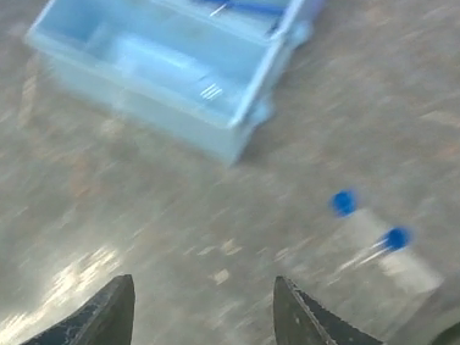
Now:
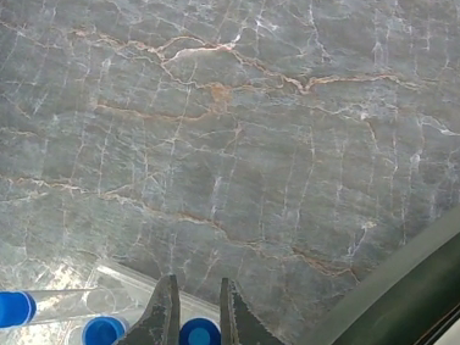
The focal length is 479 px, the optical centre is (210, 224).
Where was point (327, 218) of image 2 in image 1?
out of view
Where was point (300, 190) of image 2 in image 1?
out of view
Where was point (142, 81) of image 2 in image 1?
[402, 121]
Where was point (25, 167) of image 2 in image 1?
[311, 140]
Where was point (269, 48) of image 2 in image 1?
out of view
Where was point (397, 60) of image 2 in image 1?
out of view
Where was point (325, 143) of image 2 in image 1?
out of view
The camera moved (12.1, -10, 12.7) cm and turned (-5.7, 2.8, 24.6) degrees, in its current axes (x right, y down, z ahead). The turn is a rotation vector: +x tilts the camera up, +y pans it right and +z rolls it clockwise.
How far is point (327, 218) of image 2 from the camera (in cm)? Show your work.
In image 1: out of view, so can't triangulate
Depth by eye: about 24.6 cm
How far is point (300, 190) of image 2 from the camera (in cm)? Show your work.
In image 1: out of view, so can't triangulate
Depth by eye: about 24.9 cm
